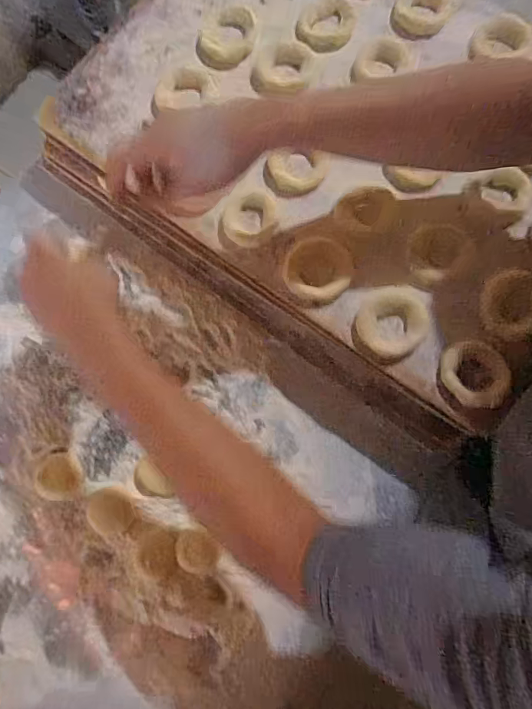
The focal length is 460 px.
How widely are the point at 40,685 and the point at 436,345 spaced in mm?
531

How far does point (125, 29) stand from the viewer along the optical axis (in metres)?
0.529

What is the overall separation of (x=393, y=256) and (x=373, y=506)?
0.860 ft

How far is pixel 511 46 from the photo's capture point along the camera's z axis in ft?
1.639

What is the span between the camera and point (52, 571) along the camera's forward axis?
1.648 ft

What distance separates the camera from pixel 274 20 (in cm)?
51.8

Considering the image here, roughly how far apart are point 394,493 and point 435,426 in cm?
8.4

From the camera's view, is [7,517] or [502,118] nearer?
[502,118]

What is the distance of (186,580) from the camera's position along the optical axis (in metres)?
0.485

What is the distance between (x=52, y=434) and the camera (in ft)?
1.731

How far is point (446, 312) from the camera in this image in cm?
45.0

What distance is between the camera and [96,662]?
487 millimetres

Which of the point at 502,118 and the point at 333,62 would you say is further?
the point at 333,62

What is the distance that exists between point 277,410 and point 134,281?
0.236 metres

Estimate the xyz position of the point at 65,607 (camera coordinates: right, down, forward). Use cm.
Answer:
(-21.5, 27.0, 49.9)

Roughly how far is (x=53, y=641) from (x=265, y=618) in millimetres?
227

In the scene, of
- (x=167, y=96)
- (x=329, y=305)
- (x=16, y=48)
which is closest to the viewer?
(x=329, y=305)

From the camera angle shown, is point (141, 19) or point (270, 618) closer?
point (270, 618)

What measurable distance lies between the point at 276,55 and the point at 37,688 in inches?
28.56

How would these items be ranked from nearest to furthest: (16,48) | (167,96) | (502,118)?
(502,118), (167,96), (16,48)

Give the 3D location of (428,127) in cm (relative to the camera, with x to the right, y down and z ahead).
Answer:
(13.3, -18.6, 37.3)

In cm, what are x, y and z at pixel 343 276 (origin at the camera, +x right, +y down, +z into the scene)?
(7.7, -7.8, 45.8)

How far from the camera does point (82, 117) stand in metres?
0.511
